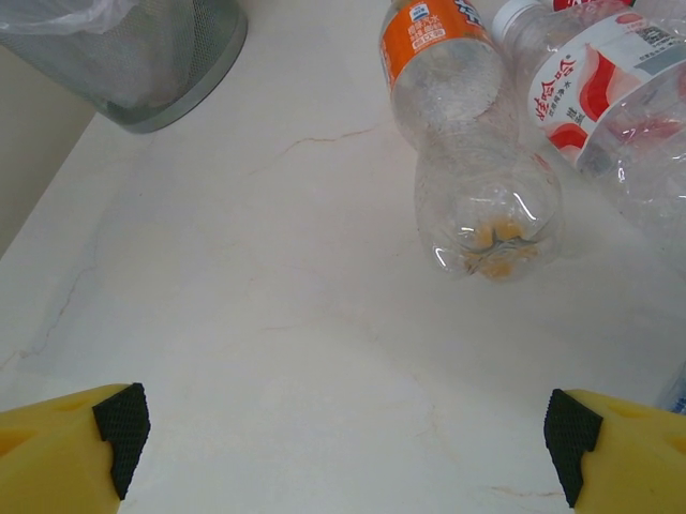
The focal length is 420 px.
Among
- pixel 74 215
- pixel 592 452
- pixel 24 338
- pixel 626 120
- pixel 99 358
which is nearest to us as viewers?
pixel 592 452

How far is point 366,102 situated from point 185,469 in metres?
0.304

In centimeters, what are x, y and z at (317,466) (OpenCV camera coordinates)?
(-1.3, 11.8, 23.7)

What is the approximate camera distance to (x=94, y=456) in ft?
0.252

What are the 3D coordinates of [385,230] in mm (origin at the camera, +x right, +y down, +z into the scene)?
(30, -18, 285)

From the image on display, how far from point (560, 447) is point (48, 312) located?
1.612 ft

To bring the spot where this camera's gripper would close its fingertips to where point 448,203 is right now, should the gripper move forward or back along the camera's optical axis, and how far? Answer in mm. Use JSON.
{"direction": "forward", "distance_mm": 105}

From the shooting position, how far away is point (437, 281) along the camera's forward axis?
25.2 cm

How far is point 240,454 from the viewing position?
262 mm

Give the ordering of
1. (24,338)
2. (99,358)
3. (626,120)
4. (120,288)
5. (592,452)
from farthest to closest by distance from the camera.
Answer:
(24,338) > (120,288) > (99,358) > (626,120) > (592,452)

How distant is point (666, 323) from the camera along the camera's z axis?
0.628 feet

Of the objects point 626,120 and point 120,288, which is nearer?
point 626,120

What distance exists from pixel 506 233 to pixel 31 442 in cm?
17.9

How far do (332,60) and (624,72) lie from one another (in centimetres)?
26.7

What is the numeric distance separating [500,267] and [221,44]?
1.321 feet

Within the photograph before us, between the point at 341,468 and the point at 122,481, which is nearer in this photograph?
the point at 122,481

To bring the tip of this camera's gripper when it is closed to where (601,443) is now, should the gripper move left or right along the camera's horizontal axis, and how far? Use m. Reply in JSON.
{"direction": "right", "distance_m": 0.046}

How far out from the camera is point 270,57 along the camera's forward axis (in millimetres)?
447

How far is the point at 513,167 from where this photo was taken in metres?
0.194

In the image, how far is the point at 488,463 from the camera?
20.0 cm

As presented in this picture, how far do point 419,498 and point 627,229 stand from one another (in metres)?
0.173

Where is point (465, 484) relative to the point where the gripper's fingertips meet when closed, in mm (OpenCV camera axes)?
(59, 76, 106)

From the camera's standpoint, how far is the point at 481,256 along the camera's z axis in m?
0.200

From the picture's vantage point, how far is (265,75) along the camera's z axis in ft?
1.432

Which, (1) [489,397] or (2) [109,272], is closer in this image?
(1) [489,397]

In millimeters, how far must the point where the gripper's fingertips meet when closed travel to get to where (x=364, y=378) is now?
158

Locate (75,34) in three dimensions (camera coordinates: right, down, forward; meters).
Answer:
(-0.236, -0.198, 0.370)
